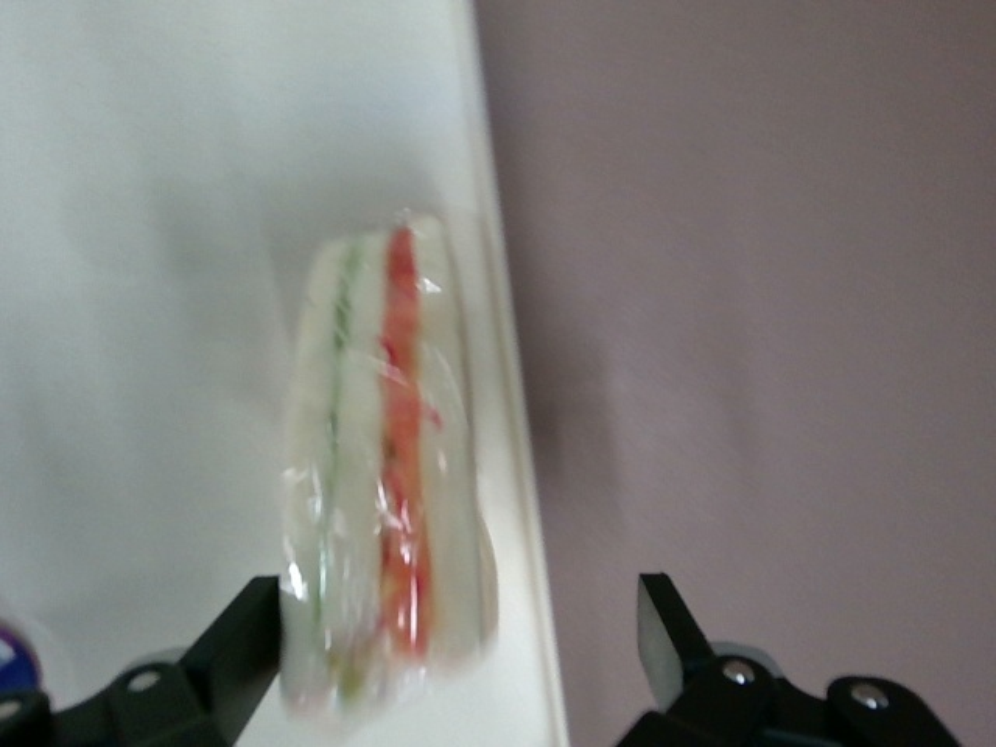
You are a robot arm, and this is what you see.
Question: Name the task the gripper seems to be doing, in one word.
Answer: Grasping

Question: From the camera, how far is the sandwich seen at (382,483)? (Unit: metres) A rough figure will do. Just the number.
Answer: 0.14

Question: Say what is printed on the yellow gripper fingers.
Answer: The gripper fingers are black, with no visible print.

Question: Can you tell me how I should move the hand, sideways, vertically and forward or back, to get to the spot seen at (156,234)? (Unit: metres) A rough figure will do. Just the number. Count right and down and forward as positive.
Answer: (-0.12, -0.10, +0.08)

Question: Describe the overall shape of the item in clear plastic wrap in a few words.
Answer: Long and roughly rectangular

Question: Calculate the end-effector-frame translation, excluding approach, that aligns the gripper with the sandwich seen at (382,483). (Unit: metres) A rough figure will do. Just the number. Count right and down as positive.
Answer: (-0.02, -0.03)

